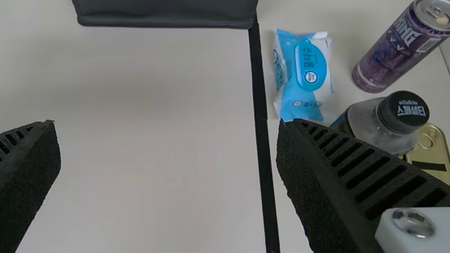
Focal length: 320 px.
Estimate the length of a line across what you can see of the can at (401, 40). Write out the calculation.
Actual span ≈ 5.5 cm
Endpoints: (390, 27), (418, 61)
Span in the image = √((418 − 390)² + (61 − 27)²) = 44 px
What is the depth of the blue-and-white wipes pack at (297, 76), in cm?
46.0
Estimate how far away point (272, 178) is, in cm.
43.6
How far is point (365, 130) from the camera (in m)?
0.330
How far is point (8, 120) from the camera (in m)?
0.468
